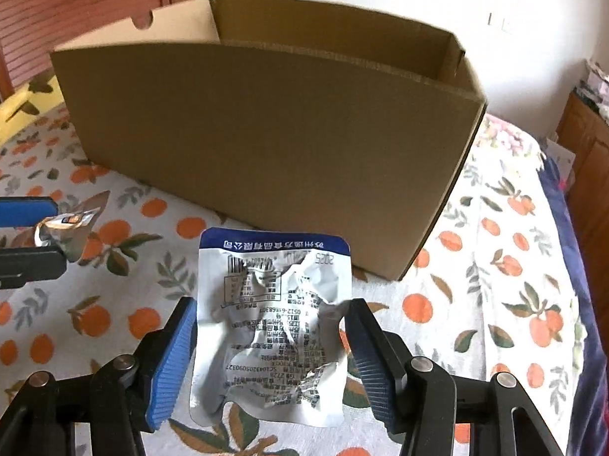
the packet how wide 2.1 inches
Given the packet and the cloth, return the one closer to the camera. the packet
